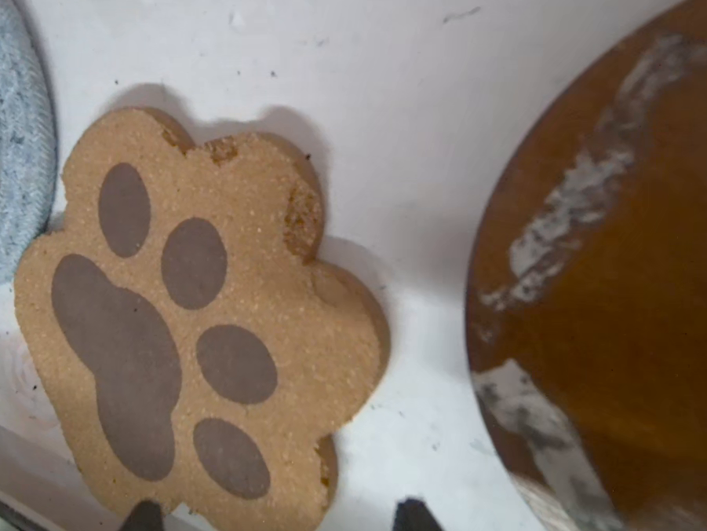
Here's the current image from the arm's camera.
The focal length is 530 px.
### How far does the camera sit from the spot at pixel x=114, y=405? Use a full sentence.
From where the picture was taken, the spot at pixel x=114, y=405 is about 16.0 centimeters away.

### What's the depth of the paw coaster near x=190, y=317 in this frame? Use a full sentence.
The estimated depth of the paw coaster near x=190, y=317 from the camera is 14.0 centimeters.

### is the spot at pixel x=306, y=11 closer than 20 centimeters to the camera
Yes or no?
yes

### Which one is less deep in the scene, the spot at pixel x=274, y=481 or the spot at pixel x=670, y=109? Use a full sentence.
Looking at the spot at pixel x=274, y=481 and the spot at pixel x=670, y=109, what sits nearer the lens is the spot at pixel x=670, y=109.

